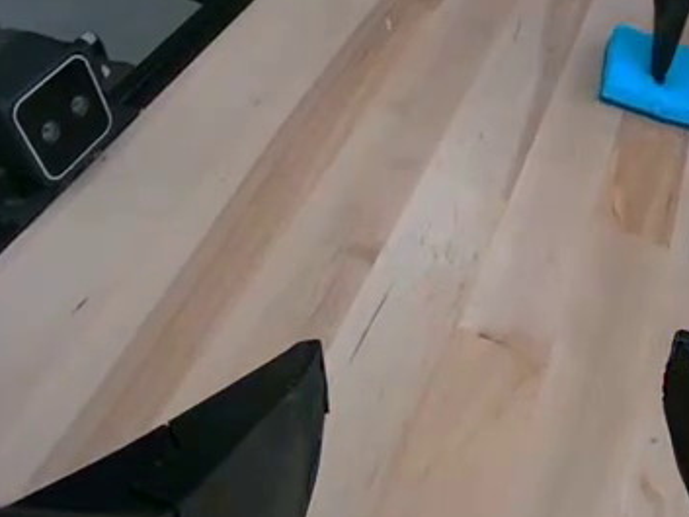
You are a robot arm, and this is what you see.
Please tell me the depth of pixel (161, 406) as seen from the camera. In camera coordinates, pixel (161, 406) has a depth of 25.4 centimetres.
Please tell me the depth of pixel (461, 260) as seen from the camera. In camera coordinates, pixel (461, 260) has a depth of 29.9 centimetres.
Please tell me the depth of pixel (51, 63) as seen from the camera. In camera coordinates, pixel (51, 63) has a depth of 27.4 centimetres.
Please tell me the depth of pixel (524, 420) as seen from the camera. In camera coordinates, pixel (524, 420) has a depth of 25.6 centimetres.
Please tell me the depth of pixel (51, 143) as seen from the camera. In camera coordinates, pixel (51, 143) has a depth of 28.7 centimetres.
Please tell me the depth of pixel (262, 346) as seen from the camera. In camera coordinates, pixel (262, 346) has a depth of 27.0 centimetres.
